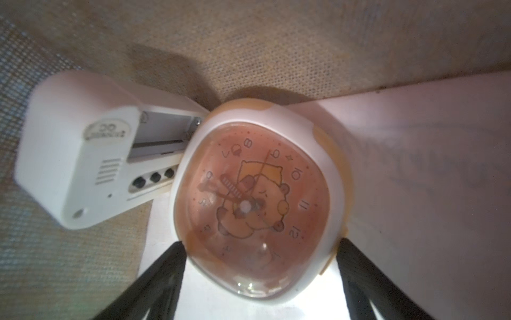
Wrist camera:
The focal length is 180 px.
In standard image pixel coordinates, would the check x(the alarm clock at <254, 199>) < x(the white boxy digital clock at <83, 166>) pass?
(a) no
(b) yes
a
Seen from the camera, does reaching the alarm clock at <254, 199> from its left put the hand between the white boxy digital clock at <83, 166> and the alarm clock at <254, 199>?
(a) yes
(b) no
a
